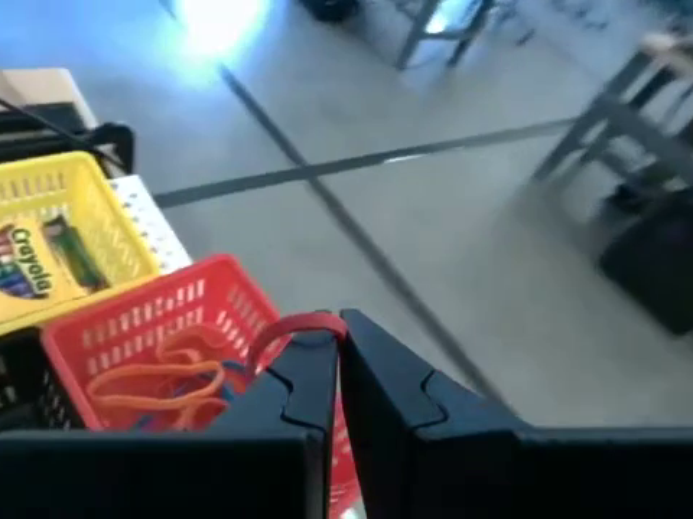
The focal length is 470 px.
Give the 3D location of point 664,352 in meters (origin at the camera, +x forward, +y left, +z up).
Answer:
(2.166, -1.371, -0.403)

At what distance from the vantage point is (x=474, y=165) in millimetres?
2616

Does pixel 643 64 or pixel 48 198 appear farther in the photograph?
pixel 643 64

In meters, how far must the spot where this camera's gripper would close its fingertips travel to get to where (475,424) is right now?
0.05

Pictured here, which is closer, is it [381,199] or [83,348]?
[83,348]

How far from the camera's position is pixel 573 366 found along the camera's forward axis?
74.44 inches

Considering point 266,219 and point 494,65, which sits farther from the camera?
point 494,65

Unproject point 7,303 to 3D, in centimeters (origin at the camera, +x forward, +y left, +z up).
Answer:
(23.8, 18.4, -2.4)

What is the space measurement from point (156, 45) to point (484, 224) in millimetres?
1837

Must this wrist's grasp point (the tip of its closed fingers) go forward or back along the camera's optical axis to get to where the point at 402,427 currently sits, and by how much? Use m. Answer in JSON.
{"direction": "back", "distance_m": 0.044}

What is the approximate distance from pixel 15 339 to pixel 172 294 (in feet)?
0.27

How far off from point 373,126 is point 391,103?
1.081 feet

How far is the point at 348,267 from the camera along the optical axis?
5.811 ft

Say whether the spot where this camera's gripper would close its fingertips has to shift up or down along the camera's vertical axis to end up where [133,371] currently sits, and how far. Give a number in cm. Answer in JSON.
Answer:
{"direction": "down", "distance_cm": 4.6}

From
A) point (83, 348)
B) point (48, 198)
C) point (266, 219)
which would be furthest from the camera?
point (266, 219)

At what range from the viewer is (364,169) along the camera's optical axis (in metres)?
2.22

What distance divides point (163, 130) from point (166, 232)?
1.73 meters

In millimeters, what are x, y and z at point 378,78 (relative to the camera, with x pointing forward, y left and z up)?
(2880, -191, 1102)

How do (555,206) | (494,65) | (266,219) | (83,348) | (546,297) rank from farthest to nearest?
(494,65) → (555,206) → (546,297) → (266,219) → (83,348)

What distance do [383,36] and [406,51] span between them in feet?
1.41

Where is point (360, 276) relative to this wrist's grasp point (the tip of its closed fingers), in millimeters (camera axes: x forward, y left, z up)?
(1657, -47, -43)

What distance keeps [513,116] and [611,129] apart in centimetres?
73.5

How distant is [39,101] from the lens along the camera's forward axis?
550 millimetres

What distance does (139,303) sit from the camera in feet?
0.81

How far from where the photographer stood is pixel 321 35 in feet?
9.85

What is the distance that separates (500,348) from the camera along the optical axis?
1.81 meters

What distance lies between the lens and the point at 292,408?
0.06 metres
